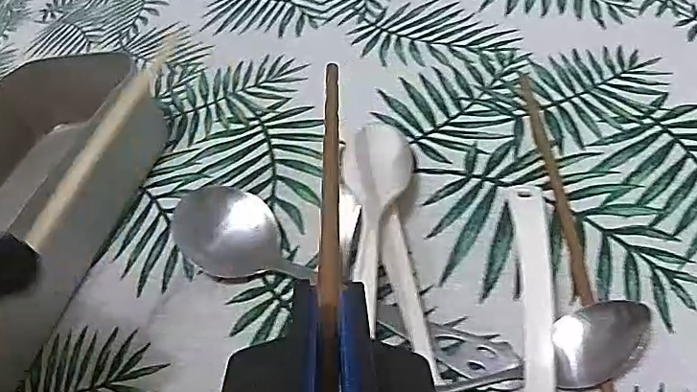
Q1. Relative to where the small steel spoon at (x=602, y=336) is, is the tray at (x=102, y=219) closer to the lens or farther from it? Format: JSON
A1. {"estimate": "farther"}

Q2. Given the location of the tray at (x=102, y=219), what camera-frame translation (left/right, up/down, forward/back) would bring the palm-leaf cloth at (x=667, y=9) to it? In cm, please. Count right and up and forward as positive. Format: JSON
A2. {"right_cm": -33.1, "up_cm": -12.6, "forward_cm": -3.9}

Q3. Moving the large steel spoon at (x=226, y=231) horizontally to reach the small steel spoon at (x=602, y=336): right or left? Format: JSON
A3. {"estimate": "right"}

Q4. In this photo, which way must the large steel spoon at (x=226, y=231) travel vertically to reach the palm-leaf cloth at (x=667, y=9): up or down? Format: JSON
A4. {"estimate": "up"}

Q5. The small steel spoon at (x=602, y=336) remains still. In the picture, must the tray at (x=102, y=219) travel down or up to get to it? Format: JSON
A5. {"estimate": "down"}

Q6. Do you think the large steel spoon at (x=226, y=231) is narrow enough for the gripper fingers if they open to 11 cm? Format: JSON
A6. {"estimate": true}

